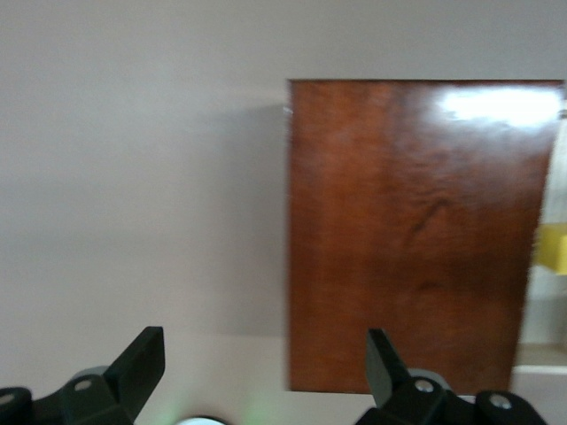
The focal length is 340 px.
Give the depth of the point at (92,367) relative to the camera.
Depth: 656 millimeters.

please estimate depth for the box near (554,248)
That's 410 millimeters.

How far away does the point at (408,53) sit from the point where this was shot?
The depth is 511 millimeters.

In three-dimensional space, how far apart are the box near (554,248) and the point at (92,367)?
Looks like 780 millimeters.

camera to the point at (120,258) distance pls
That's 605 millimeters.

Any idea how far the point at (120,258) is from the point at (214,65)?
About 366 millimeters apart.

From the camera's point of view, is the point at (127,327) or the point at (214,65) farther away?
Probably the point at (127,327).

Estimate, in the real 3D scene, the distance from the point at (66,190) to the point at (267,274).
374 millimeters

